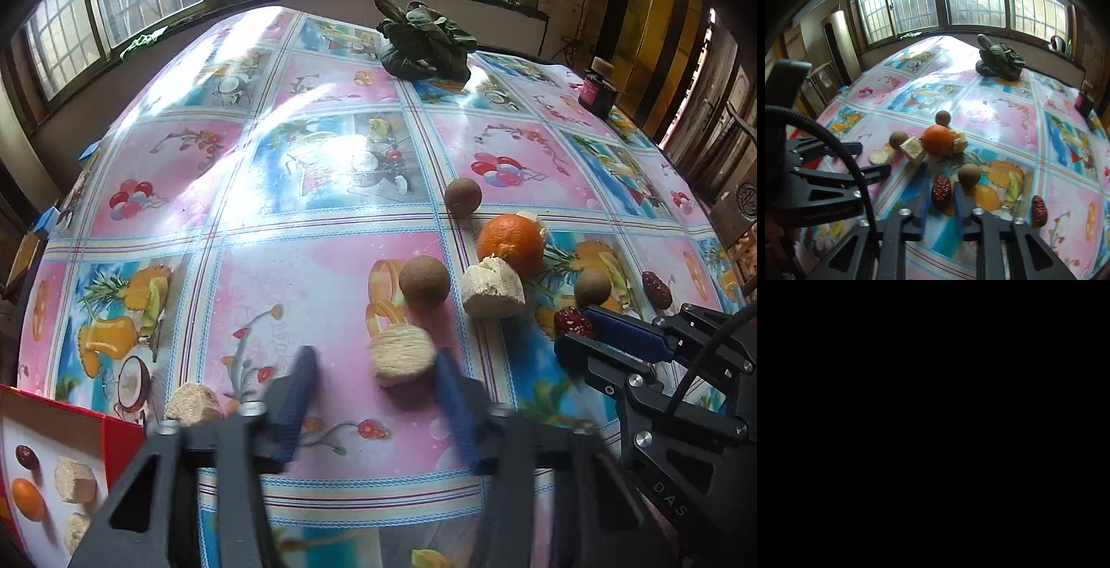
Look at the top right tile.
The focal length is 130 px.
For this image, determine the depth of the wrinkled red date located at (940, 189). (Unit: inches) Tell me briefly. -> The depth of the wrinkled red date located at (940, 189) is 4.6 inches.
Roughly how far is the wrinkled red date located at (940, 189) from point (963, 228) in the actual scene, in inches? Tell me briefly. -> As the crow flies, the wrinkled red date located at (940, 189) to point (963, 228) is 2.0 inches.
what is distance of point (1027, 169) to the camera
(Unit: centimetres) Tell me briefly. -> In camera coordinates, point (1027, 169) has a depth of 12.8 centimetres.
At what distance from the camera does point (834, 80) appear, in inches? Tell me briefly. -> From the lens, point (834, 80) is about 44.9 inches away.
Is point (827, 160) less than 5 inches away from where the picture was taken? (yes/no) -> No
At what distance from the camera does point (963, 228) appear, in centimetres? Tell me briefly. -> The range from the camera to point (963, 228) is 6.8 centimetres.
